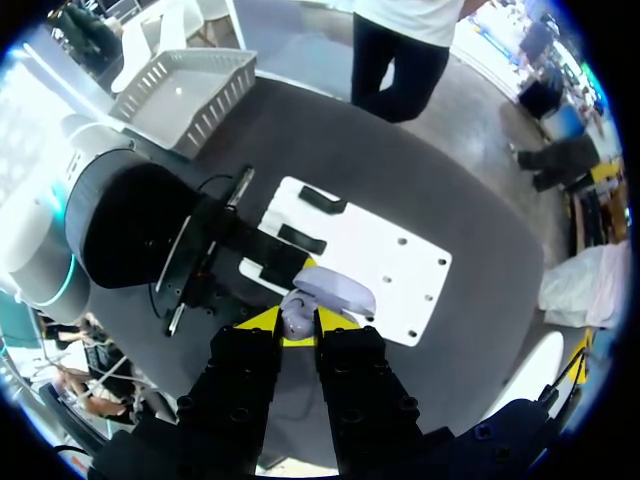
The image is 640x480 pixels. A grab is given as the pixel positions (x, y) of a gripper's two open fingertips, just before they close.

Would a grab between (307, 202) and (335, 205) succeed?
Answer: No

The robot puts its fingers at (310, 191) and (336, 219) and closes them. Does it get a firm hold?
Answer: No

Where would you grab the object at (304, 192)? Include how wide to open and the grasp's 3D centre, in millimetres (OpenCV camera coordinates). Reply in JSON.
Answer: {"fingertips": [[315, 216], [326, 191]], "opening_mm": 40, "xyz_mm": [19, -41, 295]}

